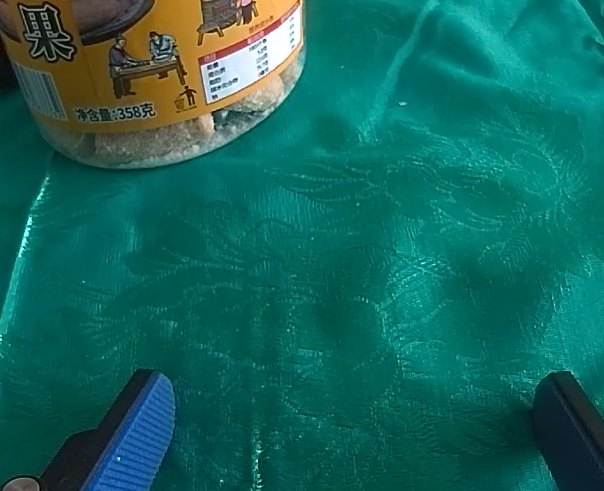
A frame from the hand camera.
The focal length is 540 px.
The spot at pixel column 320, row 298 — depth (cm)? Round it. It's roughly 14 centimeters from the lens.
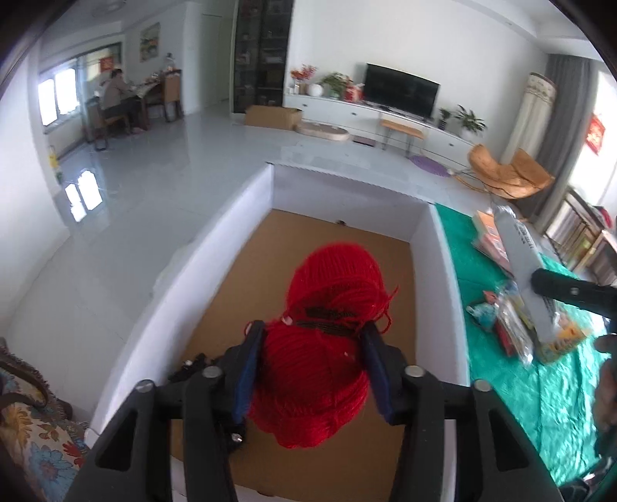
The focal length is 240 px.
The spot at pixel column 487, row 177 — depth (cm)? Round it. It's roughly 157 centimeters from the lens.
